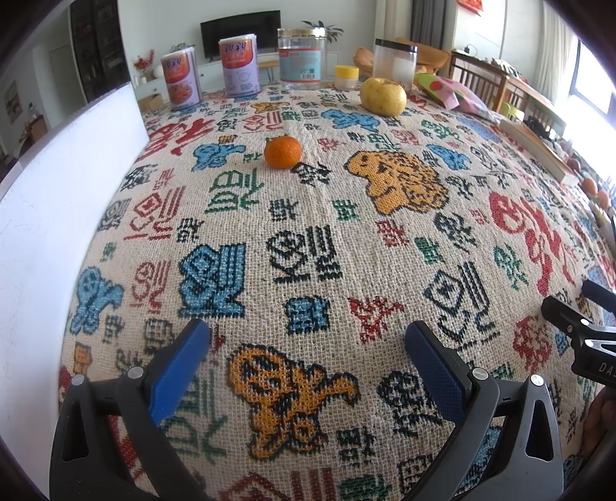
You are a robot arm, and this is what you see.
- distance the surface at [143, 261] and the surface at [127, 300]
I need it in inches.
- Approx. 1.2 inches.
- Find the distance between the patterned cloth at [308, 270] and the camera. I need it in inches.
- Approx. 5.1 inches.
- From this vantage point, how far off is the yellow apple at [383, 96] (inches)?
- Approx. 9.8 inches.
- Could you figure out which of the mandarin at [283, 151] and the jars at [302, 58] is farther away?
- The jars.
